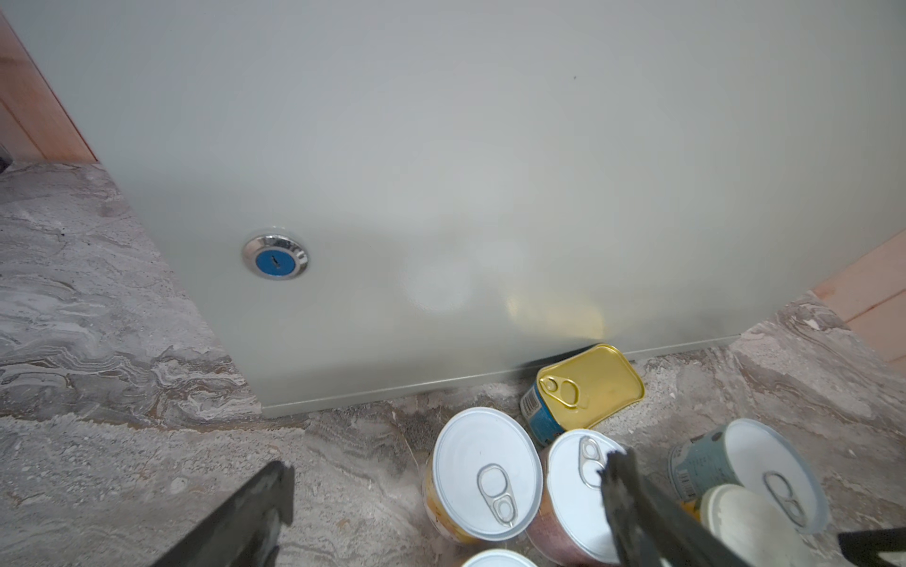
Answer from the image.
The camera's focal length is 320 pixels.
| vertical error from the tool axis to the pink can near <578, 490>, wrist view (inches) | down: 5 |
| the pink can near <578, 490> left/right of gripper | right |
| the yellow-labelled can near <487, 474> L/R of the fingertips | right |
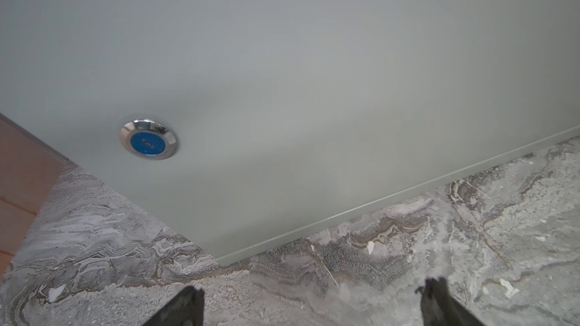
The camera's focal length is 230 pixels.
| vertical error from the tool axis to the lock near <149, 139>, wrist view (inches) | up: 2 |
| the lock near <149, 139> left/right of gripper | left |
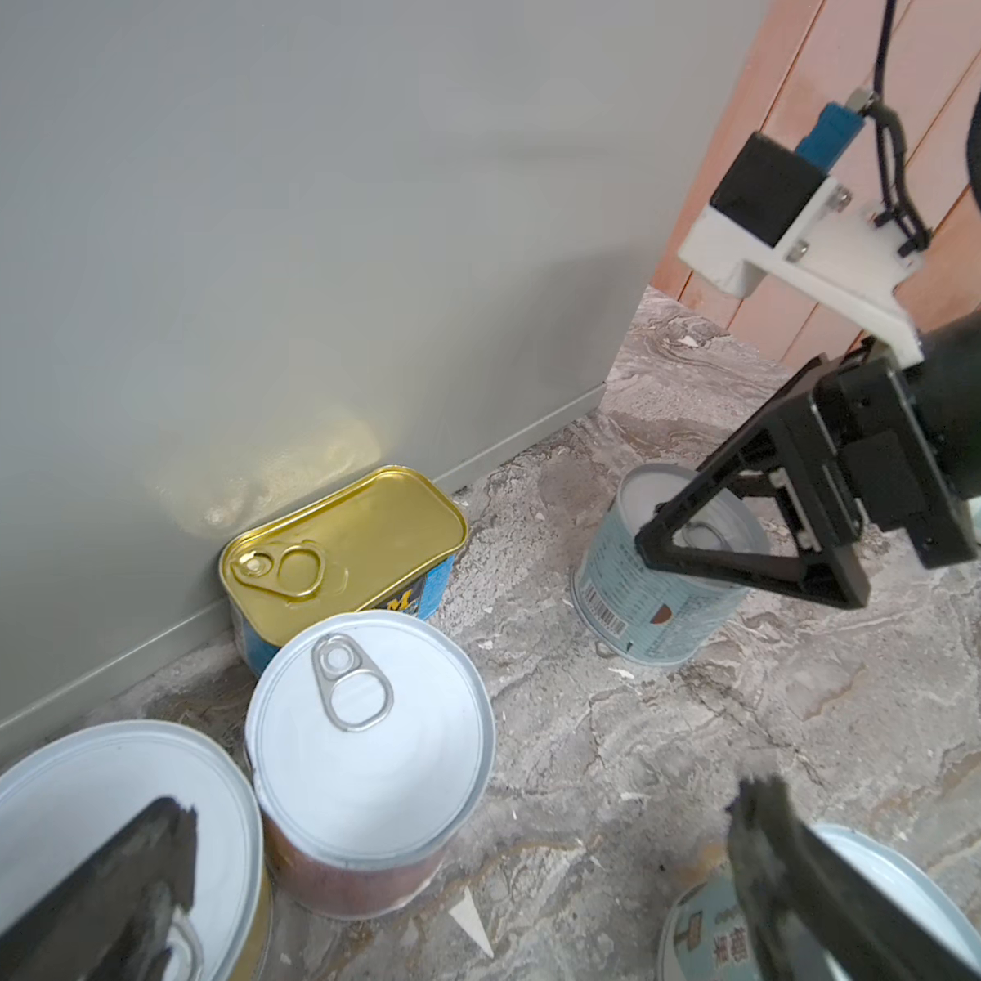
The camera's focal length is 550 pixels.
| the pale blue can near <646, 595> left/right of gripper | right |
